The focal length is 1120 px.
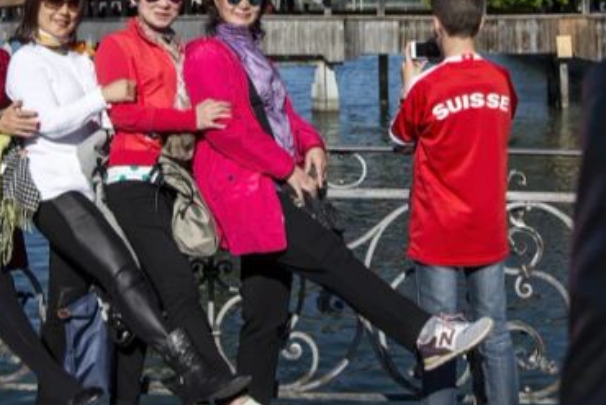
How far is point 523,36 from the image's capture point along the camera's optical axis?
32.8 meters

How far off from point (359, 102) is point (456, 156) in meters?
38.9

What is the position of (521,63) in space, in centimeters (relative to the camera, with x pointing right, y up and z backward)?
(1401, 892, -7132)

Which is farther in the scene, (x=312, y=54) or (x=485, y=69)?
(x=312, y=54)

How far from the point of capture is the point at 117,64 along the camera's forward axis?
4229 mm

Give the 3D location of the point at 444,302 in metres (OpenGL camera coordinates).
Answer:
(0.52, -0.36, -4.12)

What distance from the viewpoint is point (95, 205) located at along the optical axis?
4.22 metres

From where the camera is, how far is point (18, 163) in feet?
14.1

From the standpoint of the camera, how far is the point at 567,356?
854 mm

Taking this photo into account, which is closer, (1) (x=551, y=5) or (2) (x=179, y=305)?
(2) (x=179, y=305)

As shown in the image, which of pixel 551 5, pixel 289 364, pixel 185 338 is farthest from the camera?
pixel 551 5

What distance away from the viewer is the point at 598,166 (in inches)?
33.4

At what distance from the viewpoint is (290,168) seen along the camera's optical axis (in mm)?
4053

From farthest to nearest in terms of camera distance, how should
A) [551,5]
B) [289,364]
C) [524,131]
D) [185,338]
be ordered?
[551,5] > [524,131] > [289,364] > [185,338]

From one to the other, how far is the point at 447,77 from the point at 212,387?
54.1 inches

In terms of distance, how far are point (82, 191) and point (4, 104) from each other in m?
0.56

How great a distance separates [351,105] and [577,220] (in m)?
40.6

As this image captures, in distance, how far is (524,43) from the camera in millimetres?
32789

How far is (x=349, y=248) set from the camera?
4.65m

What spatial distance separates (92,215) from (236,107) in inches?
26.1

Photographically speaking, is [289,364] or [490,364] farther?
[289,364]

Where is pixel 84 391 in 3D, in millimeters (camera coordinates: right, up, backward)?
(-783, -670, -4126)

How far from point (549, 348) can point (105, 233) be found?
6.74 meters
